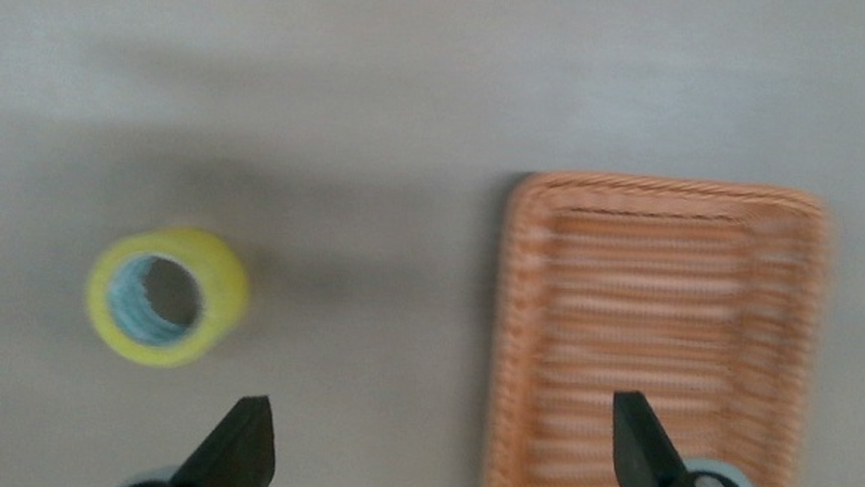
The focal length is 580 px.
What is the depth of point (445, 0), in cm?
48.2
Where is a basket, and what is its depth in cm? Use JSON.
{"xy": [668, 289], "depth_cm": 49.8}
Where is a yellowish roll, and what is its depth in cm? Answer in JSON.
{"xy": [124, 317], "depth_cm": 46.6}
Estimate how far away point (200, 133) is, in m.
0.49
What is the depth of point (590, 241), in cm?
49.3
